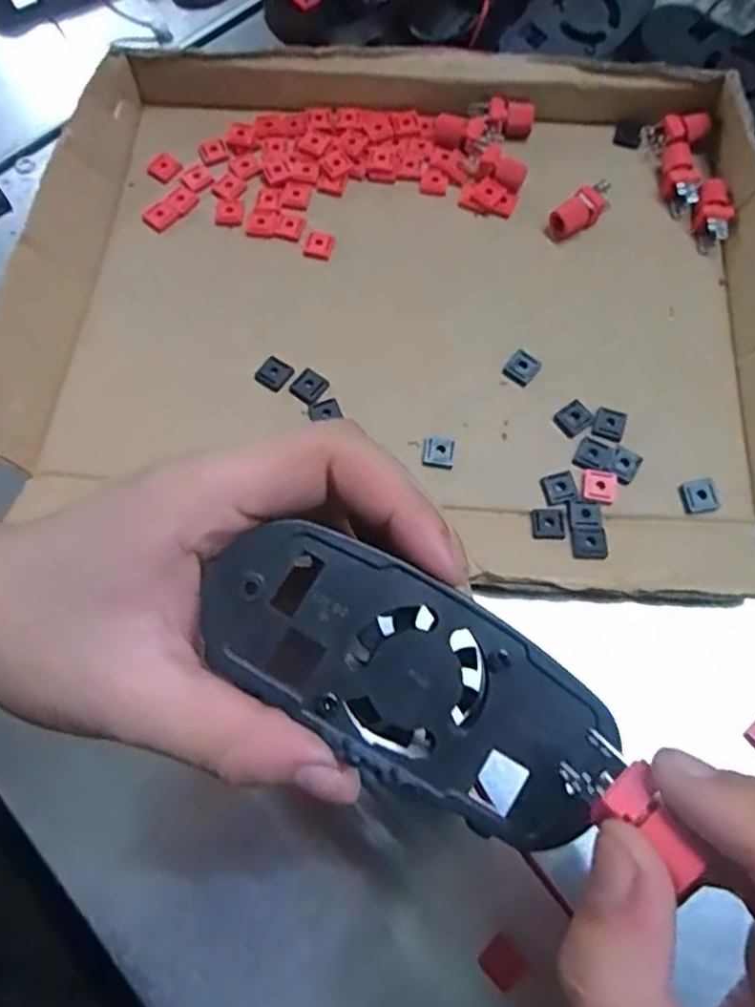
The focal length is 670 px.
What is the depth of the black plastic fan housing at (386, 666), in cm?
17.0
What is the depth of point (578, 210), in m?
0.321
